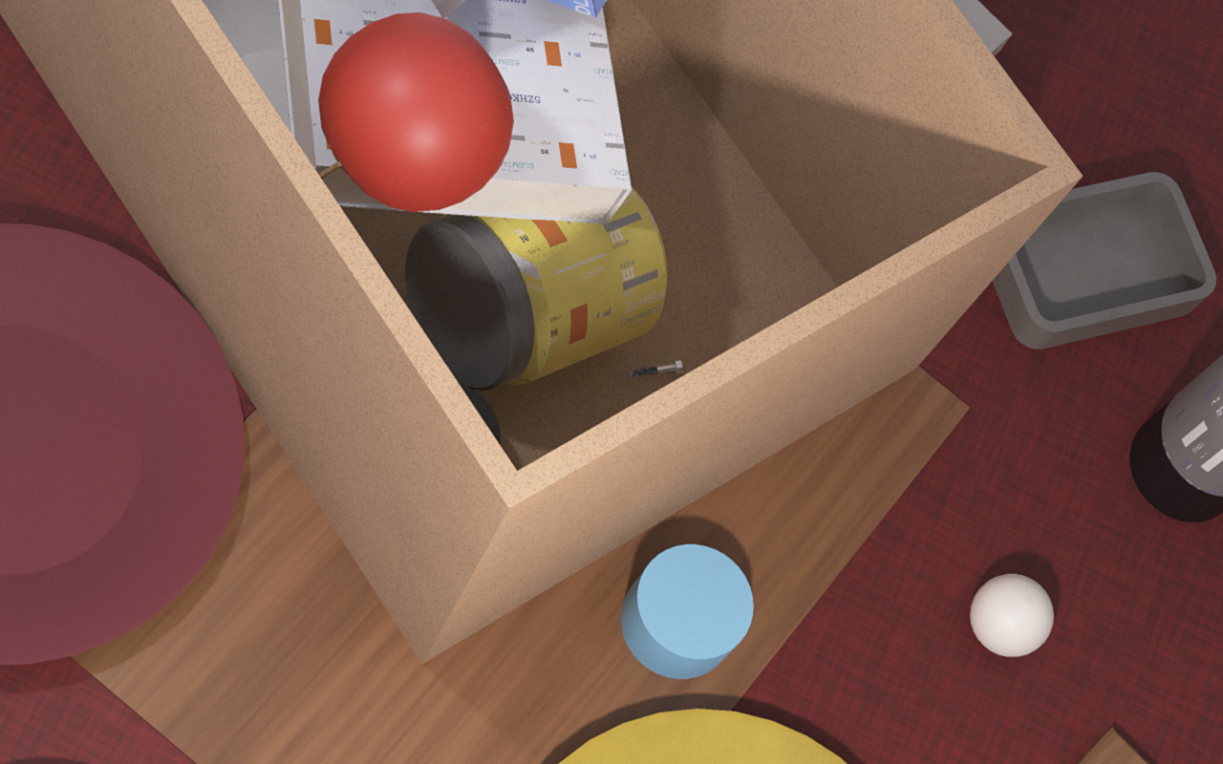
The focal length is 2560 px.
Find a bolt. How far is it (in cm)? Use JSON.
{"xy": [655, 370], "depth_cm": 125.5}
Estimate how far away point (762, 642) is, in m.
1.22
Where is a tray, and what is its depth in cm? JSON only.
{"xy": [1106, 264], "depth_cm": 134.3}
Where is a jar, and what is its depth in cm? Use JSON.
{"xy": [533, 290], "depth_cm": 115.5}
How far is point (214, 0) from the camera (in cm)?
124.9
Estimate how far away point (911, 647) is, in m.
1.24
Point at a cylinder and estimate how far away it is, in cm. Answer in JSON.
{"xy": [687, 611], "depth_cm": 118.3}
